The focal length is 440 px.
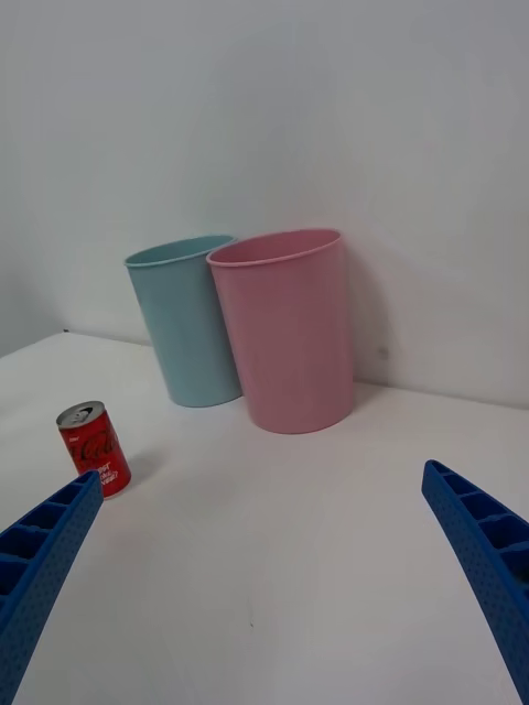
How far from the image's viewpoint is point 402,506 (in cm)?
40.7

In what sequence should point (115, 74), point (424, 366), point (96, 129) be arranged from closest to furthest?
point (424, 366), point (115, 74), point (96, 129)

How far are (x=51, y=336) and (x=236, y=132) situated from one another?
0.79 m

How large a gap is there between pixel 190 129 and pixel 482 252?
43.3 centimetres

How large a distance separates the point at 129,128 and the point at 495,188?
1.821 ft

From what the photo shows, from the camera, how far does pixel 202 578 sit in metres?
0.37

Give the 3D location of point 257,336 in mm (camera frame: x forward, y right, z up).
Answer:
(495, -3, 22)

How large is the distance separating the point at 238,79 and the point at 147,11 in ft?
0.58

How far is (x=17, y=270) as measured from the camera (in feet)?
3.80

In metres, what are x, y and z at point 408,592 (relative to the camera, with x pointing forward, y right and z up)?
(0.330, 0.114, -0.182)

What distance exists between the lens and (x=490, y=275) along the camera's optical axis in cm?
47.0

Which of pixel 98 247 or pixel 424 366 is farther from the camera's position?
pixel 98 247

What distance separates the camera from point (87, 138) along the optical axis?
0.76 metres

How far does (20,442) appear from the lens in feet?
2.12

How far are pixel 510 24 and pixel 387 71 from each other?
0.11 m

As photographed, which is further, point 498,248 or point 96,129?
point 96,129

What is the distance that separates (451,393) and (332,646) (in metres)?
0.36

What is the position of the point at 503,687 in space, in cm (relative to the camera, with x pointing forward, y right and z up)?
(26.5, 15.0, -20.5)

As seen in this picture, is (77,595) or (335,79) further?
(335,79)

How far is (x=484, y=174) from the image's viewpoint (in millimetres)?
432

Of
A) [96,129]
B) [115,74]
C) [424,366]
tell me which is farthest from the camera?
[96,129]

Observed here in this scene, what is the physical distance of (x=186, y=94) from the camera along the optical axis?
60.0cm

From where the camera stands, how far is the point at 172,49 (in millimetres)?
583
